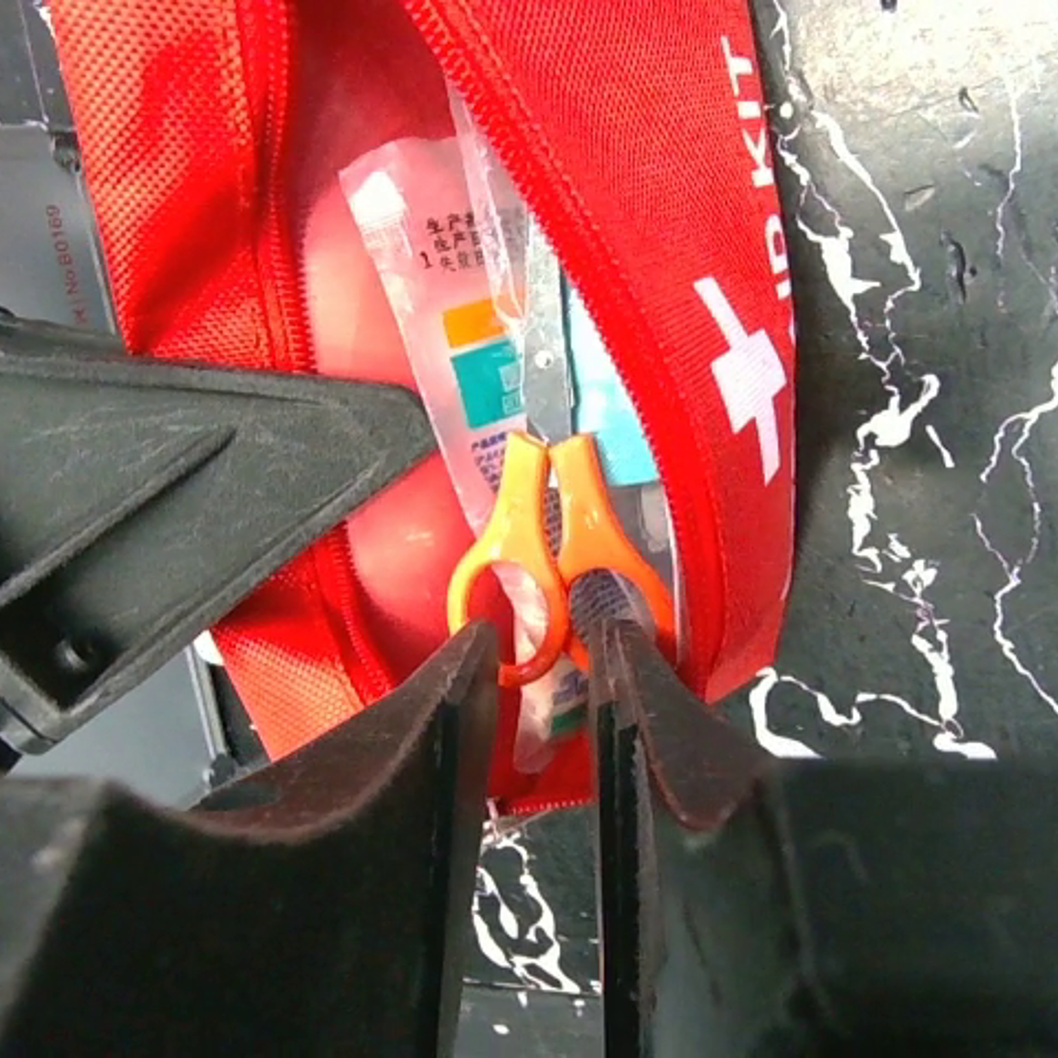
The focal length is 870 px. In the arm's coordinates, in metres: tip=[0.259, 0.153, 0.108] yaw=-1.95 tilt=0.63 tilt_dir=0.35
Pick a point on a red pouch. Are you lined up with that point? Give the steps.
Red pouch: pixel (223, 111)
Spot straight below the gripper: (549, 627)
Gap right in the picture ≈ -0.044 m
Gap up in the picture ≈ 0.081 m
Picture right, in the arm's axes = (cos(yaw), sin(yaw)) = (cos(-1.95), sin(-1.95)) = (-0.370, -0.929)
Picture up, in the arm's axes = (-sin(yaw), cos(yaw)) = (0.929, -0.370)
Move = gap right × picture right + gap up × picture up = -0.044 × (-0.370, -0.929) + 0.081 × (0.929, -0.370) = (0.092, 0.011) m
Goal = tip + move = (0.259, 0.153) + (0.092, 0.011) = (0.351, 0.164) m
Length of the move = √(0.092² + 0.011²) = 0.093 m
Lined up (within 0.02 m)? 0.093 ≥ 0.02, so no
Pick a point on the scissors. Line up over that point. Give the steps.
Scissors: pixel (596, 541)
Spot straight below the gripper: (549, 627)
Gap right in the picture ≈ 0.006 m
Gap up in the picture ≈ 0.017 m
Picture right, in the arm's axes = (cos(yaw), sin(yaw)) = (cos(-1.95), sin(-1.95)) = (-0.370, -0.929)
Picture up, in the arm's axes = (-sin(yaw), cos(yaw)) = (0.929, -0.370)
Move = gap right × picture right + gap up × picture up = 0.006 × (-0.370, -0.929) + 0.017 × (0.929, -0.370) = (0.014, -0.012) m
Goal = tip + move = (0.259, 0.153) + (0.014, -0.012) = (0.273, 0.141) m
Length of the move = √(0.014² + (-0.012)²) = 0.018 m
Lined up before the move (within 0.02 m)? 0.018 < 0.02, so yes
